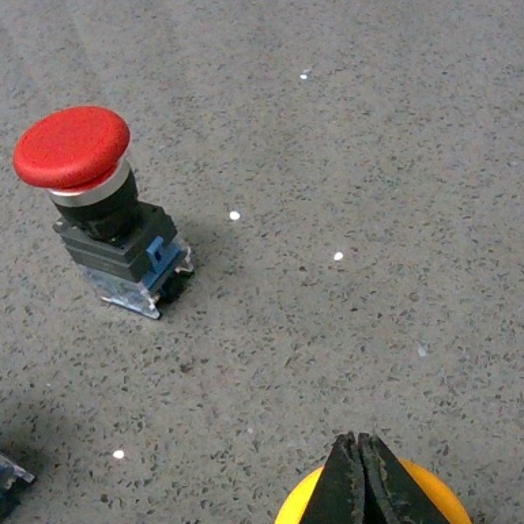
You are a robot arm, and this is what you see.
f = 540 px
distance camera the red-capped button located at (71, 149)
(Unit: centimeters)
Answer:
17.6 cm
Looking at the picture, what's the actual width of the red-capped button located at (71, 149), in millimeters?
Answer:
37 mm
